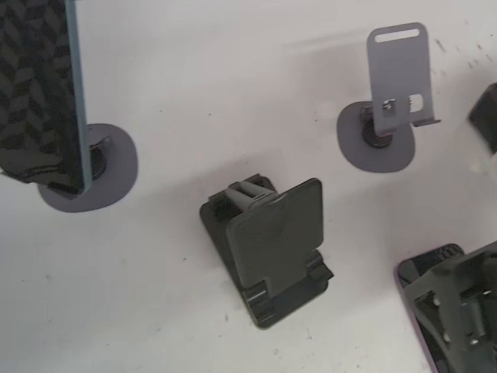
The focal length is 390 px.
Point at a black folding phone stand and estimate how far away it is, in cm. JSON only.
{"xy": [262, 226], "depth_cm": 25.8}
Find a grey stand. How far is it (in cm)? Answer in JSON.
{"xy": [113, 184], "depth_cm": 35.1}
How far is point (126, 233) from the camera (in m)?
0.34
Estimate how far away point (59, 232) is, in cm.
32.9
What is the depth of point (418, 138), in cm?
42.5
